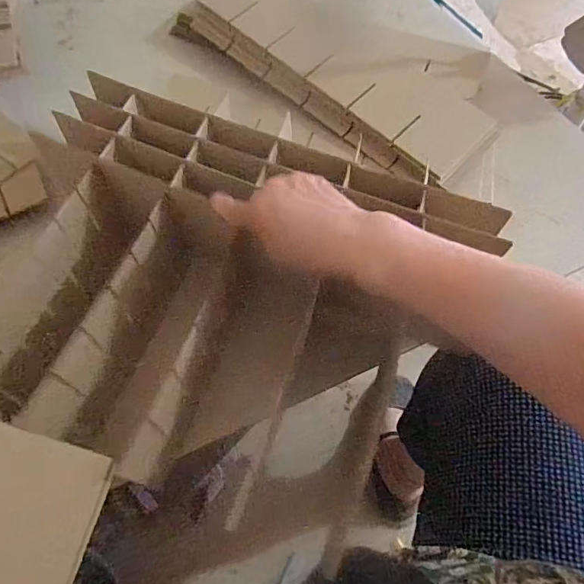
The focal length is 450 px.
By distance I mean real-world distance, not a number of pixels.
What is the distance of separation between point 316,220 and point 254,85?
0.405 meters

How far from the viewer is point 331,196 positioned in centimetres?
33.2

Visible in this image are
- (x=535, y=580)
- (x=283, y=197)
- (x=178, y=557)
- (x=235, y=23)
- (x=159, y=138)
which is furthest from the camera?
(x=178, y=557)

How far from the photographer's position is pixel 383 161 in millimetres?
577

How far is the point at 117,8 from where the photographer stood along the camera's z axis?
0.759 metres

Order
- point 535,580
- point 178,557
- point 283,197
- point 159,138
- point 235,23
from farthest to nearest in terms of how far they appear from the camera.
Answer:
point 178,557, point 235,23, point 159,138, point 283,197, point 535,580

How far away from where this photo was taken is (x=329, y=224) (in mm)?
310

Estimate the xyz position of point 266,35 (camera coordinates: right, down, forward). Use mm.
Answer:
(-37, -372, 636)

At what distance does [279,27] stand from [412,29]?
0.848ft

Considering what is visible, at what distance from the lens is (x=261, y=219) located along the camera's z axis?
12.76 inches

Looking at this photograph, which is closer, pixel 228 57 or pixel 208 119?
pixel 208 119

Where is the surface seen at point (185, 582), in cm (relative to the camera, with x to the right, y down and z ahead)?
(-16.0, 43.6, 70.2)

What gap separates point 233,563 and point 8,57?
2.592ft

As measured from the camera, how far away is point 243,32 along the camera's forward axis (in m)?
0.639

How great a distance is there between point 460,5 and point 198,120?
0.936 m

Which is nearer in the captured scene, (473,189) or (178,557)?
(473,189)

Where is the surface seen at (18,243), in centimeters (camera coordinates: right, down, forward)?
(-31.4, -5.7, 51.7)

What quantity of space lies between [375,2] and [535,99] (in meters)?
0.338

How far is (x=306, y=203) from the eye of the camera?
12.52 inches

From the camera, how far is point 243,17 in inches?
25.52

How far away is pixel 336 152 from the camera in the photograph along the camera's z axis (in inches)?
23.67

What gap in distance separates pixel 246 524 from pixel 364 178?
0.581 meters
